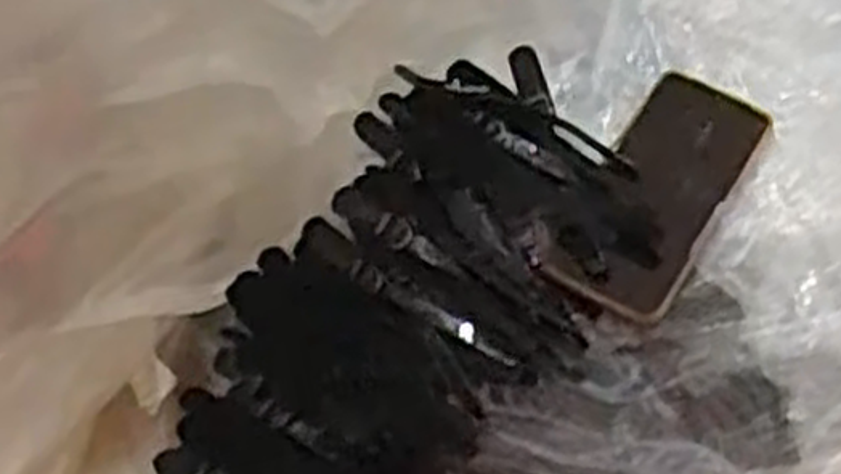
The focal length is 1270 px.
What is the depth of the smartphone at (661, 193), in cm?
73.7
